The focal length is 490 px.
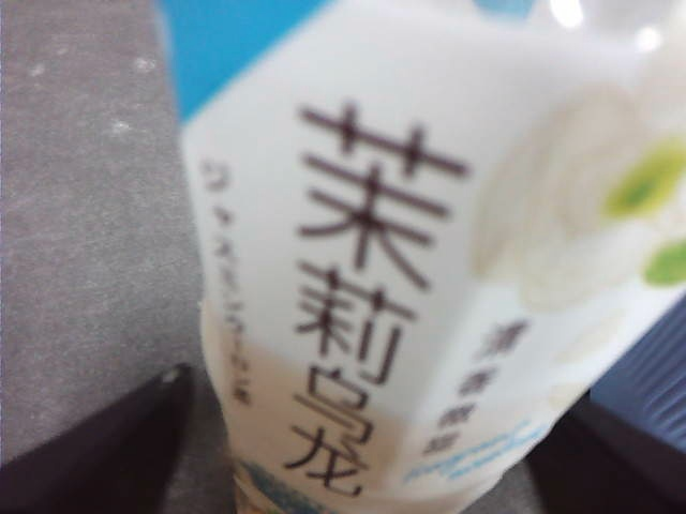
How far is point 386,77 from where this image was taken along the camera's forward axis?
0.129 feet

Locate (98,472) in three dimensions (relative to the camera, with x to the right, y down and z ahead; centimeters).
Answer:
(-4.3, 3.7, 8.4)

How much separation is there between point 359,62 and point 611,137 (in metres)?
0.022

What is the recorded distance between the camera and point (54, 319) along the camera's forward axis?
19.1cm

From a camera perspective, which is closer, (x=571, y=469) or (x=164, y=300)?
(x=571, y=469)

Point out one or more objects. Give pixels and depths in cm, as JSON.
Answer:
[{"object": "bottle", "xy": [429, 269], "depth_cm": 4.2}]

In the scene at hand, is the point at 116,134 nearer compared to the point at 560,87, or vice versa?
the point at 560,87

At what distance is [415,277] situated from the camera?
1.66 inches

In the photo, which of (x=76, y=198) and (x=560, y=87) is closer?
(x=560, y=87)

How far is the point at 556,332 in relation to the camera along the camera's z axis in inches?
1.86

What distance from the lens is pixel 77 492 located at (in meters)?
0.079

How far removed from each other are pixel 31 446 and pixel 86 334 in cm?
4.3

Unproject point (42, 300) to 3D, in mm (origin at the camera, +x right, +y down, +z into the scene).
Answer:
(-124, 17, 196)

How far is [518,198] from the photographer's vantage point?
0.040m

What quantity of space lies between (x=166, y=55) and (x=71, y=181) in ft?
0.427

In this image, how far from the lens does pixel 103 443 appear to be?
8.5 cm

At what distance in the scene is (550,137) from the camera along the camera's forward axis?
40 mm

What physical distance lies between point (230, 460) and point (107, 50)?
283mm
